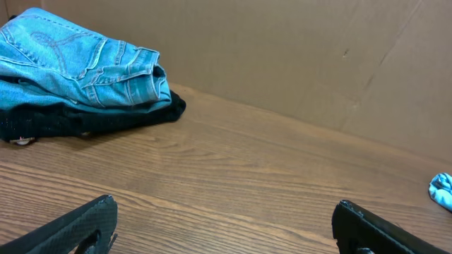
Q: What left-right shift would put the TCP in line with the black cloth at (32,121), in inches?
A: My estimate is 10.1 inches to the left.
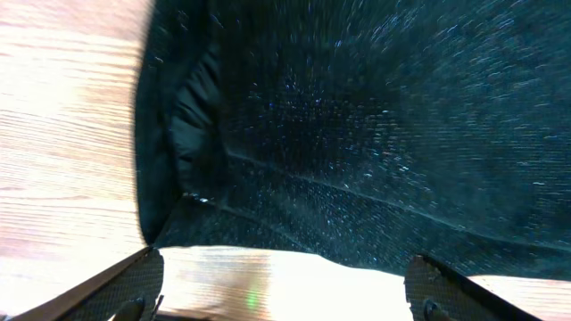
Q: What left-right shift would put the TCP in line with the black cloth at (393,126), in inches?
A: My estimate is 3.5 inches to the right.
